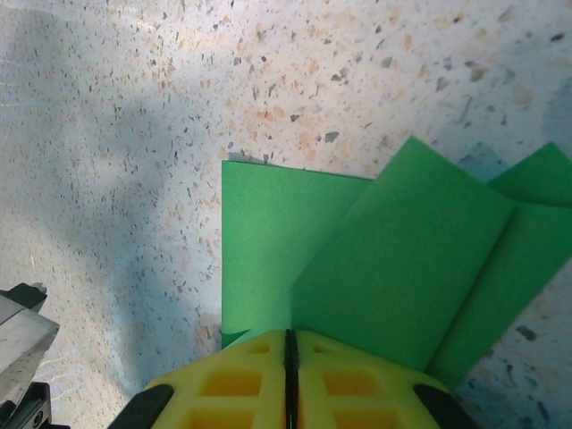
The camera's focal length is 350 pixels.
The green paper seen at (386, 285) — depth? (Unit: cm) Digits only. 7.1
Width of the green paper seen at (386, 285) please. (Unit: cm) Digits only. 2.7
